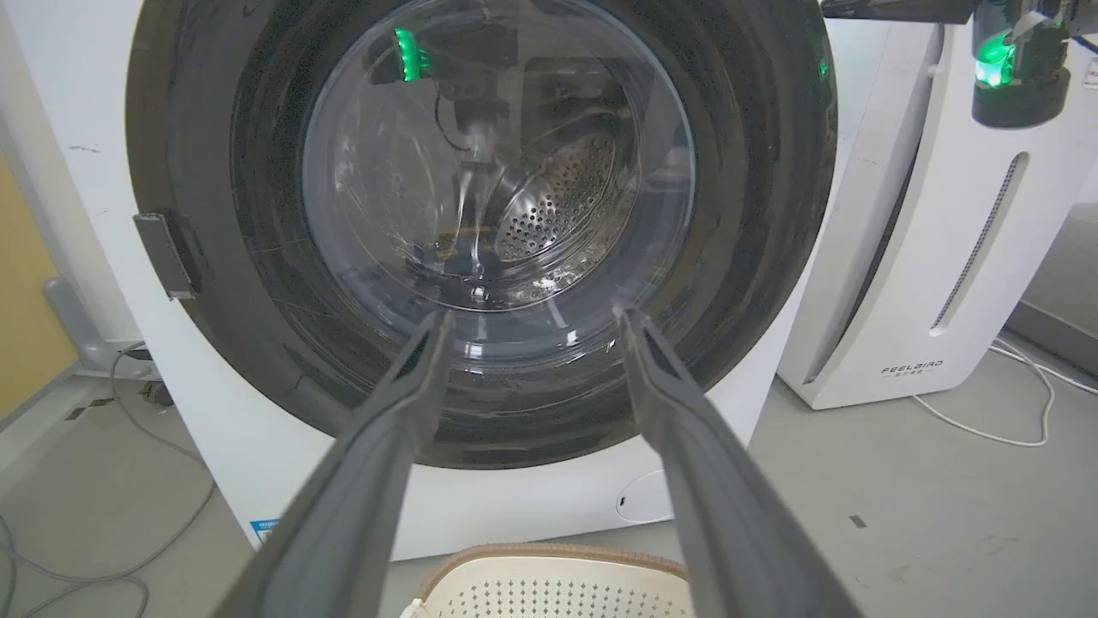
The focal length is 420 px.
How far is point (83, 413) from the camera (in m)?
0.812
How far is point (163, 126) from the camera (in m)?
0.250
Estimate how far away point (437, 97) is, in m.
0.320
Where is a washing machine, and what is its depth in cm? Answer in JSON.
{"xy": [527, 164], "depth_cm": 36.2}
